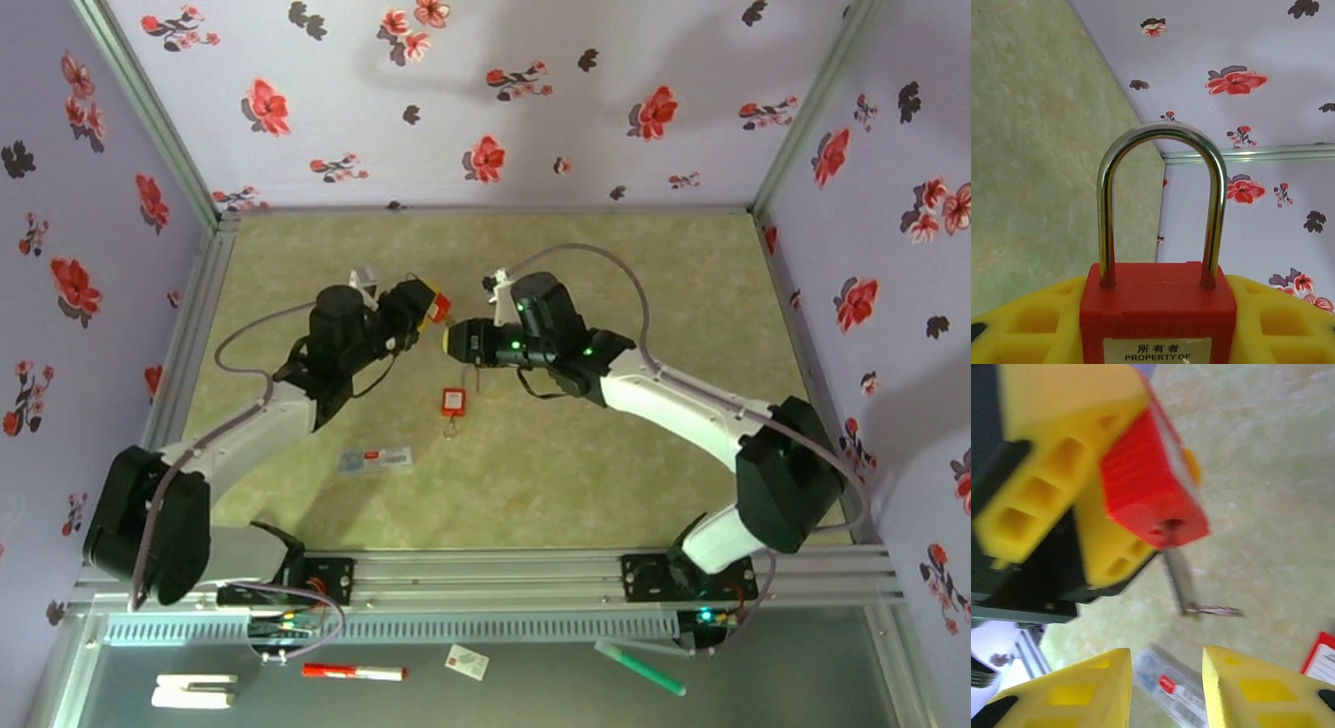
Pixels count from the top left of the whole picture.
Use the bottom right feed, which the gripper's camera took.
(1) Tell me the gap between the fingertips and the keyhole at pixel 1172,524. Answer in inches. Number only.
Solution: 1.7
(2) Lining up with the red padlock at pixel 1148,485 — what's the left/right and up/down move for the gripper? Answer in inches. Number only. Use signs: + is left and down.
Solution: [0.2, -2.1]
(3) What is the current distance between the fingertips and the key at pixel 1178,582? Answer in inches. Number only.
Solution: 1.0
